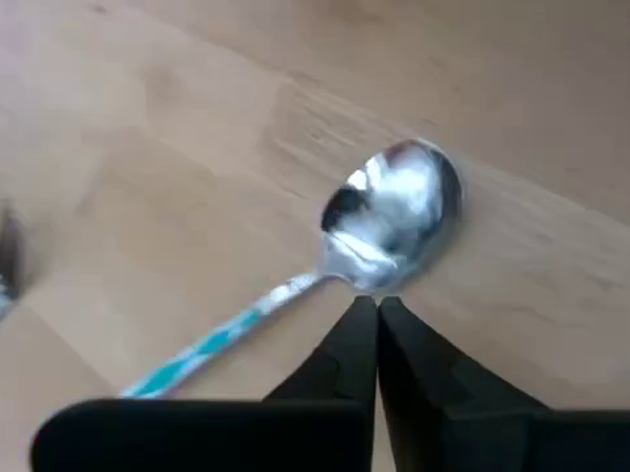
How long is a straight line from the fingertips to the spoon @ 365,236? Roughly is fine.
About 3 centimeters straight-line.
